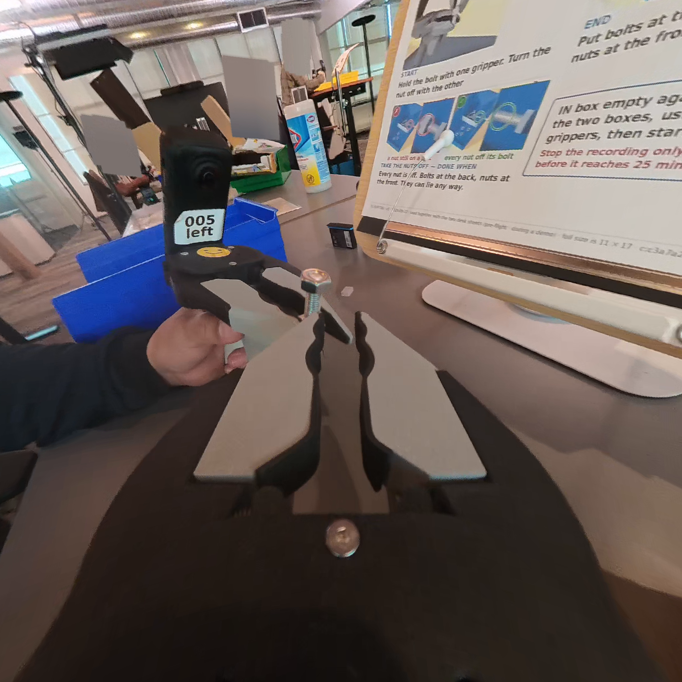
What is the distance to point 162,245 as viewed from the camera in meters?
0.51

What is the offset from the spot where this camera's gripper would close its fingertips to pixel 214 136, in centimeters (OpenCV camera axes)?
(-8.9, -13.1, 5.0)

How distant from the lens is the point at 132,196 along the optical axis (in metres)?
2.67

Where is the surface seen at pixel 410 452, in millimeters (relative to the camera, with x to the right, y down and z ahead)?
(17, 27, 69)

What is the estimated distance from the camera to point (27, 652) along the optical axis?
0.16 meters

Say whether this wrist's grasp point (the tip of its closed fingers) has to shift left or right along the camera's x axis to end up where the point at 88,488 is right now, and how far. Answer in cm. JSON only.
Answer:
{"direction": "left", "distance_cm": 20.9}

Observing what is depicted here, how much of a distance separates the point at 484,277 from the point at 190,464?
0.19 m

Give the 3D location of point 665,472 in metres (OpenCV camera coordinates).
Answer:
(0.183, 0.074, 0.161)

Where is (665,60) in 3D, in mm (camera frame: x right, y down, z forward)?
(150, -129, 132)

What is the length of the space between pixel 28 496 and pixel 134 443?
0.09 metres

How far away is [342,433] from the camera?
22.5cm

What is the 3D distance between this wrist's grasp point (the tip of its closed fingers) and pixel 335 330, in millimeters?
31

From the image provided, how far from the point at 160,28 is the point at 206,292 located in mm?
7803

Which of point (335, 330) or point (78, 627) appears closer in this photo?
point (78, 627)

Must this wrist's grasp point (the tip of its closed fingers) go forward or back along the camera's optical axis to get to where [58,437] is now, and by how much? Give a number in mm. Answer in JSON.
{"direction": "forward", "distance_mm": 124}

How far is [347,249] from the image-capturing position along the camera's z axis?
50.2 centimetres

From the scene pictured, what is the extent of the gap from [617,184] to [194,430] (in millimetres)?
220

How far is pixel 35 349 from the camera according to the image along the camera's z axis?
0.28m

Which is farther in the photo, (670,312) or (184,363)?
(184,363)

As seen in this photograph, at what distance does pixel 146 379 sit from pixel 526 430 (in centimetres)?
32.8

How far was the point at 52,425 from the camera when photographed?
267 millimetres

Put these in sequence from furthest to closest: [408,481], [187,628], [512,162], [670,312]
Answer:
[512,162], [670,312], [408,481], [187,628]

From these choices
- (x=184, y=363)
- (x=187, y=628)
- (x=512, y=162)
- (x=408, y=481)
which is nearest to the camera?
(x=187, y=628)

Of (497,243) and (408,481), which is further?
(497,243)

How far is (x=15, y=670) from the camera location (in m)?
0.16

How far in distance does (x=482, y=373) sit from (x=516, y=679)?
0.23m

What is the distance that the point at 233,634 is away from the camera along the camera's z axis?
0.04 metres
